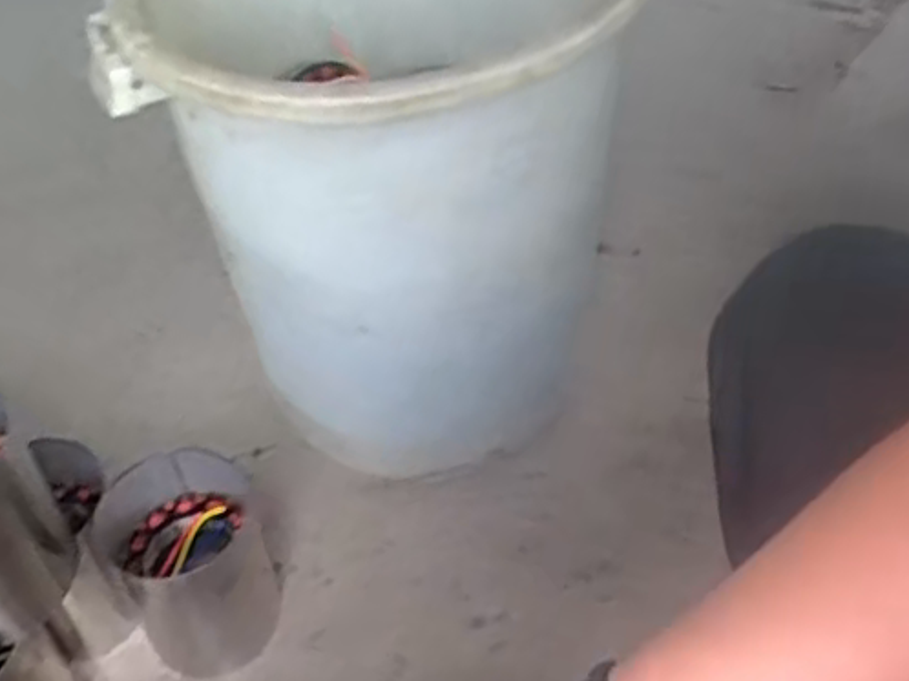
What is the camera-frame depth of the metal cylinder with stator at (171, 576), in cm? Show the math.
Edge pixels: (134, 464), (261, 652)
Actual size across the view ≈ 19.6 cm
Size in the image = √((261 − 134)² + (652 − 464)²) = 227 px
Focal length ≈ 1040 px
Distance = focal length × actual size ÷ size in the image = 1040 × 19.6 ÷ 227 = 89.8 cm
